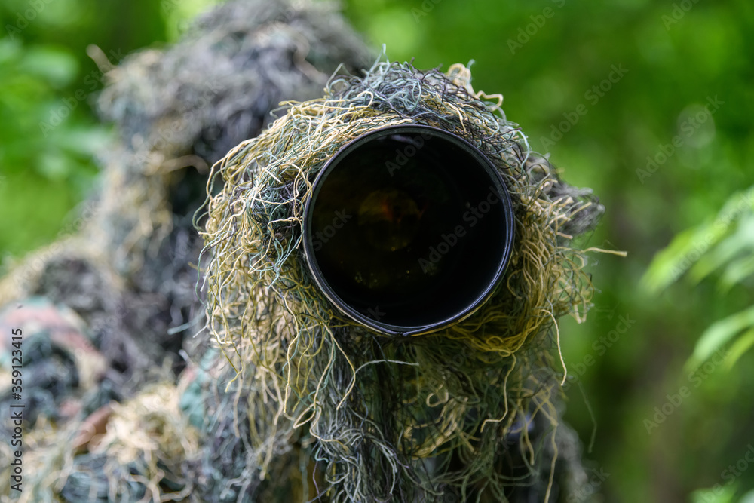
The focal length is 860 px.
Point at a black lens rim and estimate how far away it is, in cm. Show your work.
Pixel: (501, 262)
Edge pixels: (320, 288), (498, 172)
Size in the image = sqrt((498 - 320)**2 + (288 - 172)**2) = 212 px
Real size ~ 13.0 cm
Distance from the camera = focal length * real size / size in the image = 860 * 13.0 / 212 = 52.7 cm
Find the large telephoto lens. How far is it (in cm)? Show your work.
Pixel: (409, 229)
Edge pixels: (323, 289), (495, 169)
Size in the image = sqrt((495 - 323)**2 + (289 - 169)**2) = 210 px
Real size ~ 14.0 cm
Distance from the camera = focal length * real size / size in the image = 860 * 14.0 / 210 = 57.3 cm
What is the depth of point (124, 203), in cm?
86.2
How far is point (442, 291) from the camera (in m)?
0.577
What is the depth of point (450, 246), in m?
0.579
